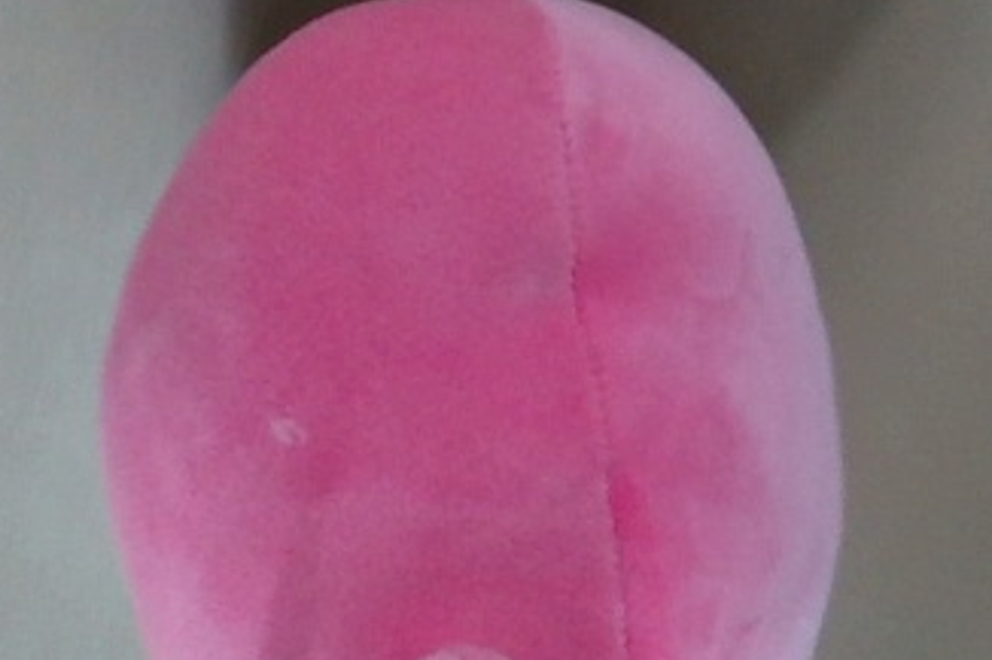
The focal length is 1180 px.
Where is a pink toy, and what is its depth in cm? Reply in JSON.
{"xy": [473, 409], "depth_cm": 16.2}
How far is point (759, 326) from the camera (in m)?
0.174
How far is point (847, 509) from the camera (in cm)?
42.3
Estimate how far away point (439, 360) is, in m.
0.164
